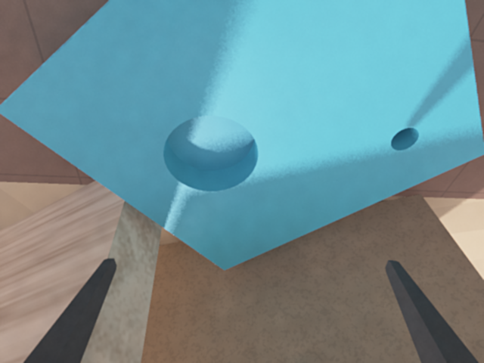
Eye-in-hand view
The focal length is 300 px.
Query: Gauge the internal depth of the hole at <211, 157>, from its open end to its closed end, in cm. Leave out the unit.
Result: 1.5
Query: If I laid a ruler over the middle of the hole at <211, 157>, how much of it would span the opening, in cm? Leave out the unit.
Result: 4.0
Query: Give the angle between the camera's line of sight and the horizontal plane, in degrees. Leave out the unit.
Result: 48
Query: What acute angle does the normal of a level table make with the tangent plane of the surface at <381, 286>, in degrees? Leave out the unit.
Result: 0
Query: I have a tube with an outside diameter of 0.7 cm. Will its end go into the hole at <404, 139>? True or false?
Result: true
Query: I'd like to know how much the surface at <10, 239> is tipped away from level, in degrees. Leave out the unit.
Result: 90
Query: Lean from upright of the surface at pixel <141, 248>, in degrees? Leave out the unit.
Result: 0
